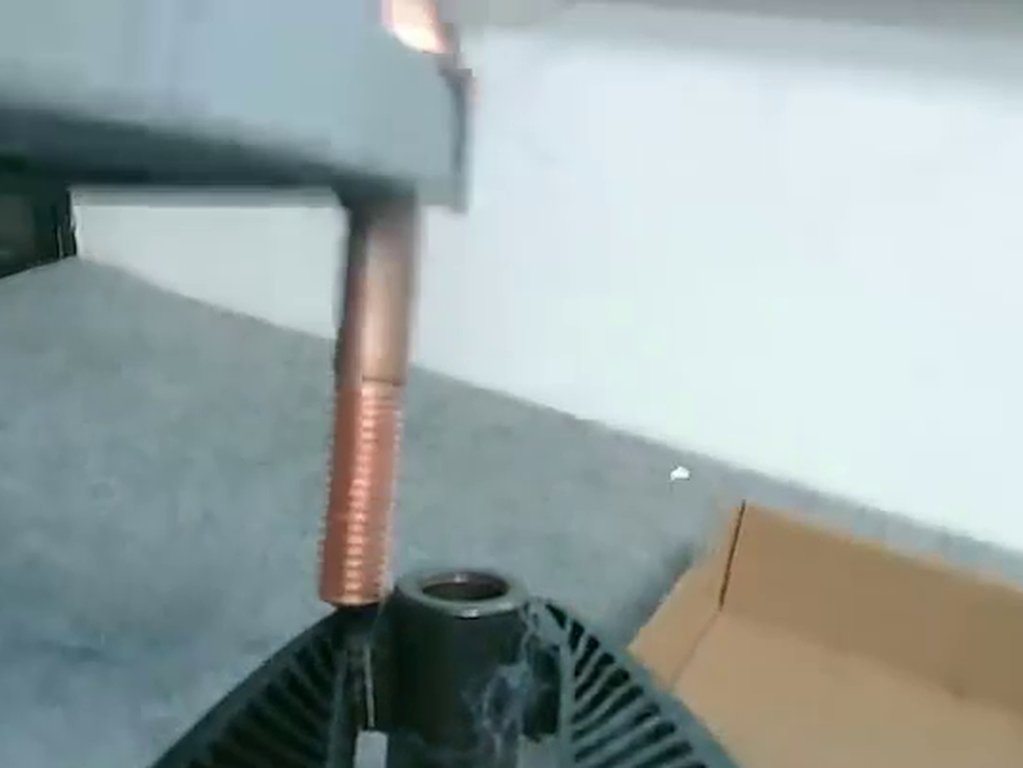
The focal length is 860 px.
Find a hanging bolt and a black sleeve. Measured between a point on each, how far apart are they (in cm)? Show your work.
Hanging bolt: pixel (364, 441), depth ≈ 11.5 cm
Black sleeve: pixel (450, 725), depth ≈ 11.1 cm
Offset in the image plane ≈ 3.9 cm
Depth offset = 11.5 - 11.1 = 0.4 cm
Straight-line distance = √(offset in the image plane² + depth offset²) = √(3.9² + 0.4²) = 3.9 cm
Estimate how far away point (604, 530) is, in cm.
41.7
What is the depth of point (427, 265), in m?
0.56
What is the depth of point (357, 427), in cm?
11.5
